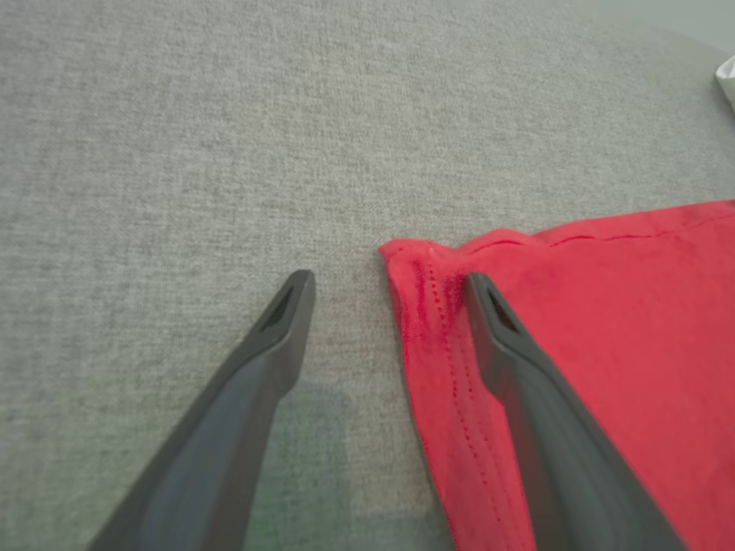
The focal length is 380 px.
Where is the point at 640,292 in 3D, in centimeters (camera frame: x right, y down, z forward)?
(10.3, 0.6, 13.5)

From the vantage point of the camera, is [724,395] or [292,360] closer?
[292,360]

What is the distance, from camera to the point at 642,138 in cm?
17.3

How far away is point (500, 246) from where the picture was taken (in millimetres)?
124

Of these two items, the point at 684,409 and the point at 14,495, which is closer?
the point at 14,495

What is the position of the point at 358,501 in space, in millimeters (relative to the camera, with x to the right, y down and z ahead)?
(-2, 56, 92)

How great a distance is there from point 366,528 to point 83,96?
14.4 cm

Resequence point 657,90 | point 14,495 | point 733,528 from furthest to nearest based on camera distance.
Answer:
point 657,90 → point 733,528 → point 14,495

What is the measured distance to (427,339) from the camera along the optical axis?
107 millimetres

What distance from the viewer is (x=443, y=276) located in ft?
0.373

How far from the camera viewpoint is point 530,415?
0.217 ft

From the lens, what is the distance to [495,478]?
10.0 centimetres

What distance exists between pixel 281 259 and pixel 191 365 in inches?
1.40

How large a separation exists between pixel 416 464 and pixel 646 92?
0.742 ft

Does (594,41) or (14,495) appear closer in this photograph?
(14,495)

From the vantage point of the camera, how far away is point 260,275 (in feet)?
0.339

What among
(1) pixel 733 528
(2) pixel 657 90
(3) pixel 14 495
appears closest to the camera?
(3) pixel 14 495

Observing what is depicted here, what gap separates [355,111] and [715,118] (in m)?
0.226

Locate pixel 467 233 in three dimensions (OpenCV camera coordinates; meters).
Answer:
(0.035, -0.015, 0.126)

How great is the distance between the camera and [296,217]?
112 millimetres

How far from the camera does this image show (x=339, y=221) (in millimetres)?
115

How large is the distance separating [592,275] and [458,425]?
7.6cm

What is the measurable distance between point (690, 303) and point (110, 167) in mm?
208
